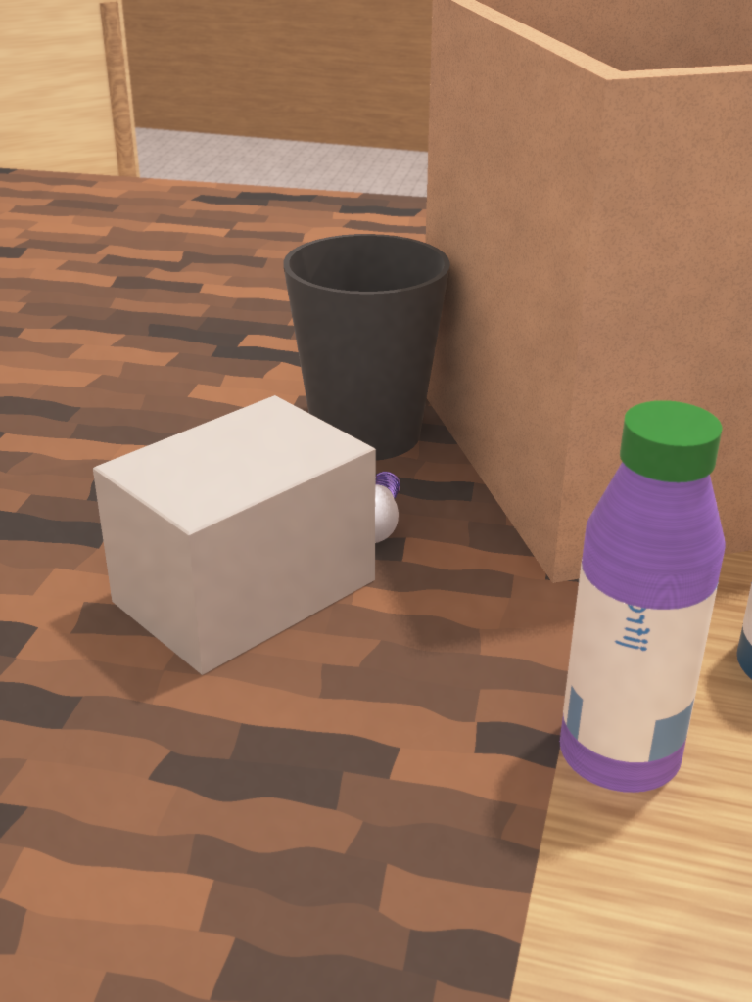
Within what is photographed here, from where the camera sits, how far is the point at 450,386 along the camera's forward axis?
632mm

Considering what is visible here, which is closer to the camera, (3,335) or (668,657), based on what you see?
(668,657)

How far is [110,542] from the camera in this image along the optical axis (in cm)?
49.0

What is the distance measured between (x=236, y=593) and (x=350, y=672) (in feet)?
0.19

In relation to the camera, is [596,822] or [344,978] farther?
[596,822]

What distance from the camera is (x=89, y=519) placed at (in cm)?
57.0

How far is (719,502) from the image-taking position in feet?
1.73

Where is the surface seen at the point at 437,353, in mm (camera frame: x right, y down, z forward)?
(34, -82, 649)

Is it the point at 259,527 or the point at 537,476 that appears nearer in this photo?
the point at 259,527

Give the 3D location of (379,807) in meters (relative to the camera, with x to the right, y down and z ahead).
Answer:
(0.001, 0.109, 0.413)

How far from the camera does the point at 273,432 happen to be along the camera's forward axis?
19.70 inches

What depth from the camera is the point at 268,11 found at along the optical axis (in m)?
3.88

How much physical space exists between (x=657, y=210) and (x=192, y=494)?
210 mm

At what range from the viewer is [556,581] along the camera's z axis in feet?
1.73

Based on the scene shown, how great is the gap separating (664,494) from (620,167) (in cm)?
13.8

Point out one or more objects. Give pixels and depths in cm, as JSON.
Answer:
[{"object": "bottle", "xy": [644, 602], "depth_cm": 37.4}, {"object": "cup", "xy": [367, 333], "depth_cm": 56.9}]

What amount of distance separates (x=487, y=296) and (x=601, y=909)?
0.966 ft

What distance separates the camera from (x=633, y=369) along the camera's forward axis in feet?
1.57
